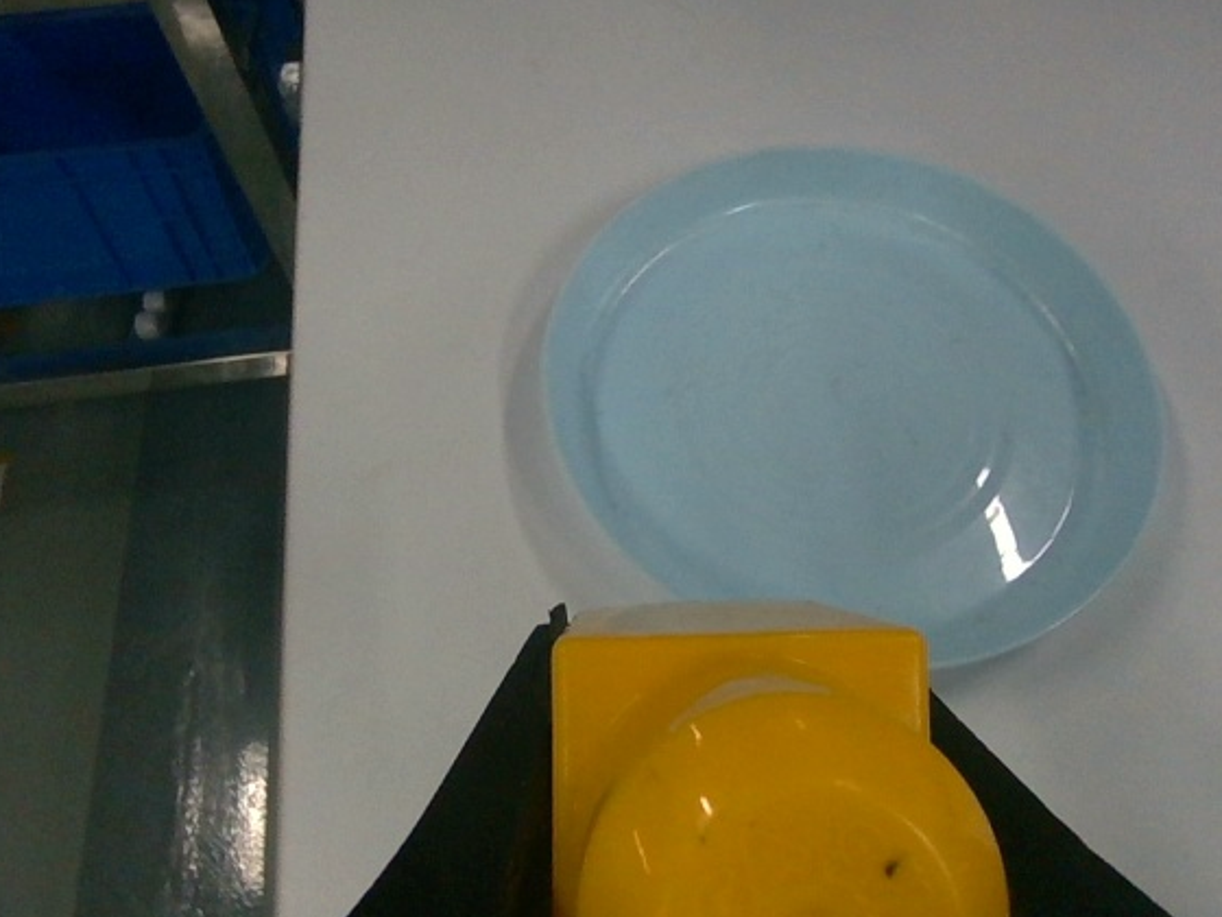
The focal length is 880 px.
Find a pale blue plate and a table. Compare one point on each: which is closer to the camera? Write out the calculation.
Pale blue plate: at (863, 389), depth ≈ 27.9 cm
Table: at (424, 245), depth ≈ 31.1 cm
Depths: 27.9 < 31.1
Closer: pale blue plate
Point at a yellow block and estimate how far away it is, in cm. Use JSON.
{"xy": [767, 793], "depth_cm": 6.0}
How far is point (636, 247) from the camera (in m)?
0.30
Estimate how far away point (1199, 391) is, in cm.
28.0
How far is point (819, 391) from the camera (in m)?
0.28
